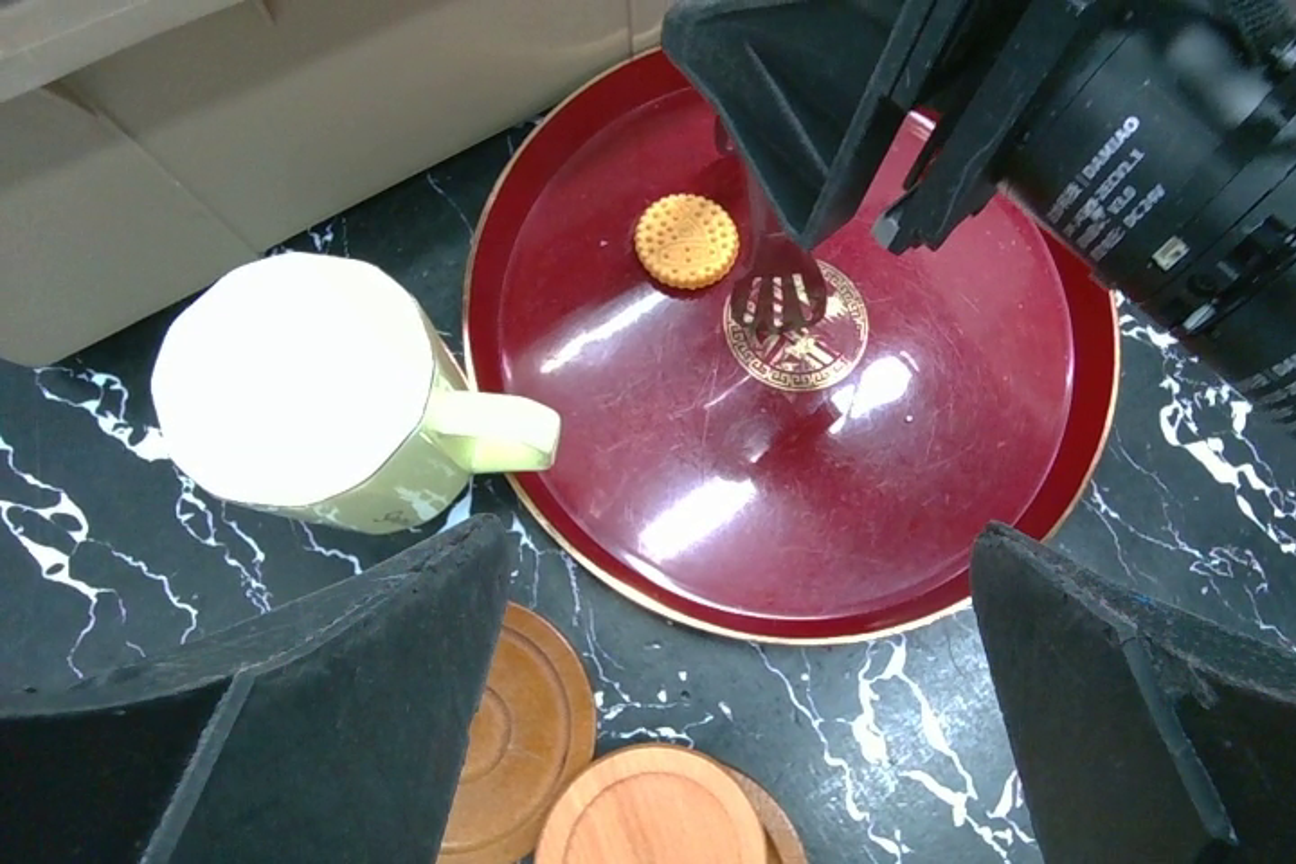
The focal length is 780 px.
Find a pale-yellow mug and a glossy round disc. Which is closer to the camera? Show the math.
Pale-yellow mug: at (332, 427), depth ≈ 23.5 cm
Glossy round disc: at (782, 477), depth ≈ 35.7 cm
Depths: 23.5 < 35.7
Closer to the camera: pale-yellow mug
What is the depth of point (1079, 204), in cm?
16.7
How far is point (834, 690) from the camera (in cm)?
34.0
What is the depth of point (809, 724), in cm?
33.5
